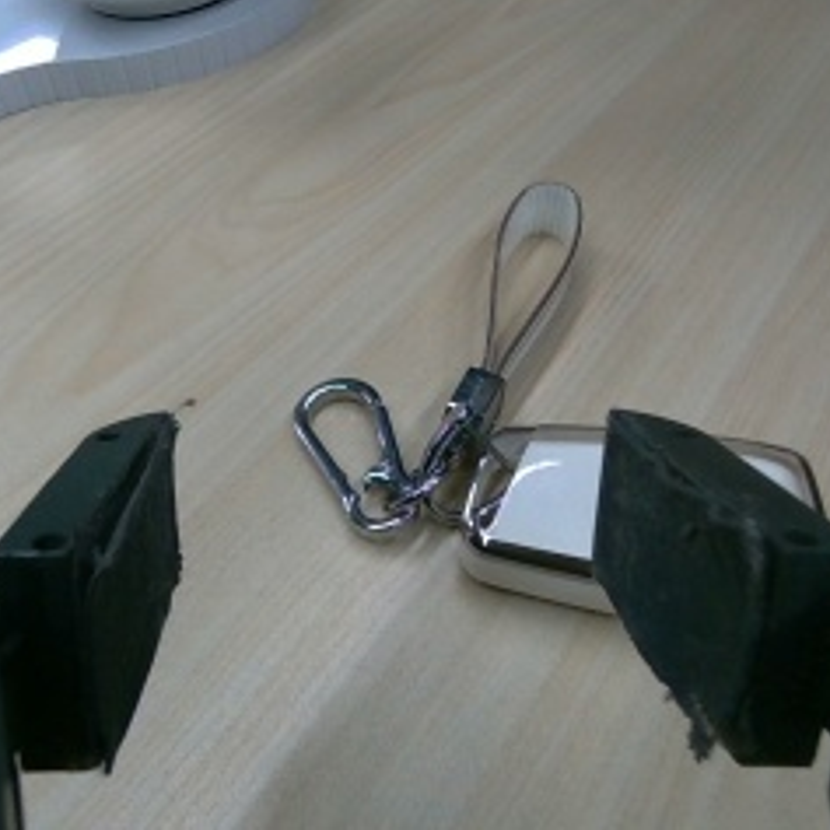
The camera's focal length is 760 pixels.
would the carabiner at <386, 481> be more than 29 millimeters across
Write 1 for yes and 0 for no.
0
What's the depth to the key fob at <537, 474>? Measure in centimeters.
Looks like 15.8 centimeters.
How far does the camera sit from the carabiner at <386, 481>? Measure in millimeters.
Its depth is about 169 millimeters.
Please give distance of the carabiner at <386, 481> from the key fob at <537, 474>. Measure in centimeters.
I get 3.2 centimeters.
